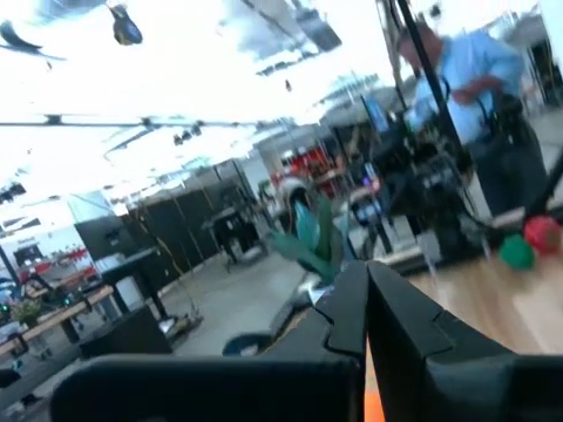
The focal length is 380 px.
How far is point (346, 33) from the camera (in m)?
4.359
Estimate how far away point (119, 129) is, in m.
4.452
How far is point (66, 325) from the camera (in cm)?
308.5
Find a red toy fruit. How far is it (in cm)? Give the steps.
Pixel: (541, 227)
Endpoints: (543, 216), (543, 253)
Apparent span = 253 - 216 = 37 px
Real span ≈ 6.3 cm
Depth = focal length * real span / apparent span = 380 * 6.3 / 37 = 64.7 cm
